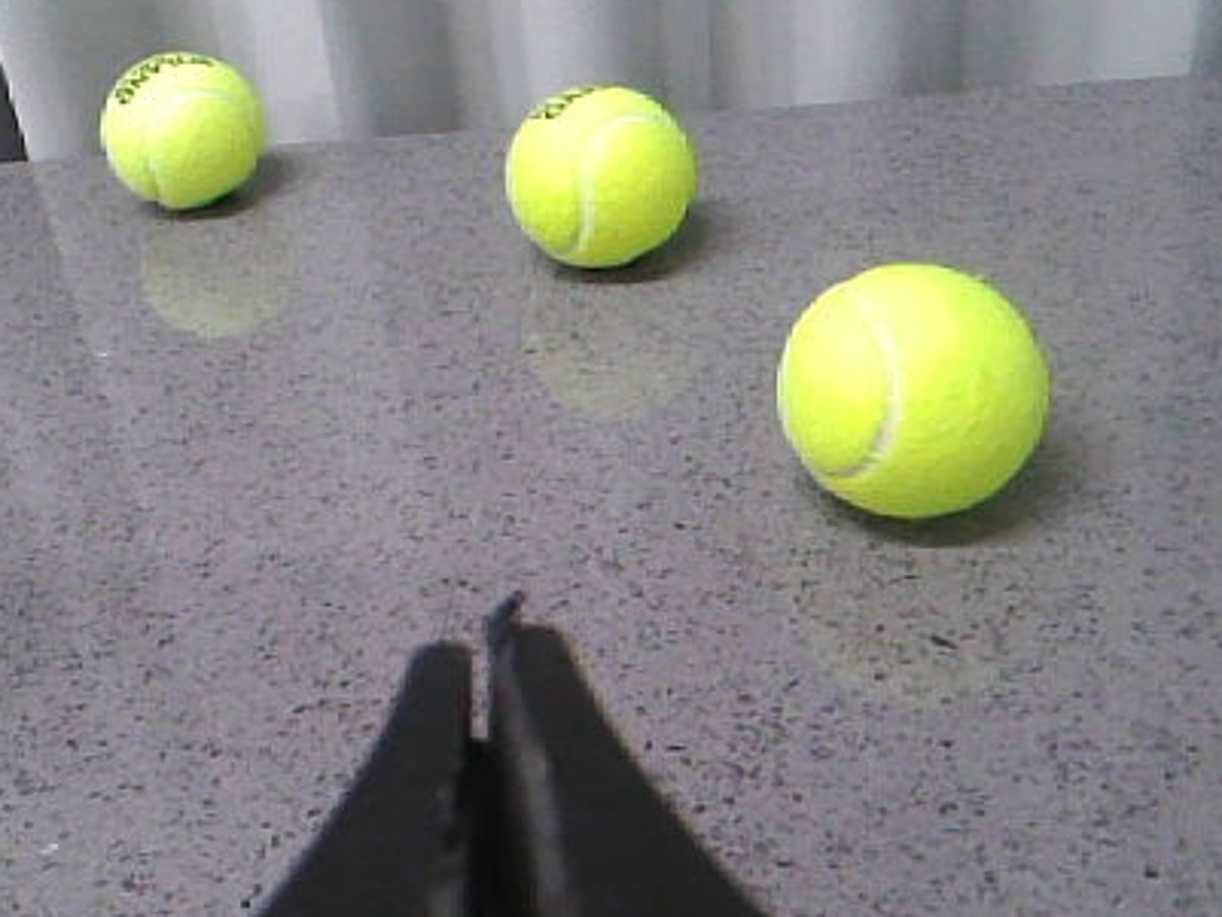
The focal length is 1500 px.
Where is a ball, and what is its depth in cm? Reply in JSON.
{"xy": [915, 370], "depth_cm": 36.7}
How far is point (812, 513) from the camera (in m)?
0.407
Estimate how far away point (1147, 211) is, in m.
0.532
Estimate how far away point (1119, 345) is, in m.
0.459
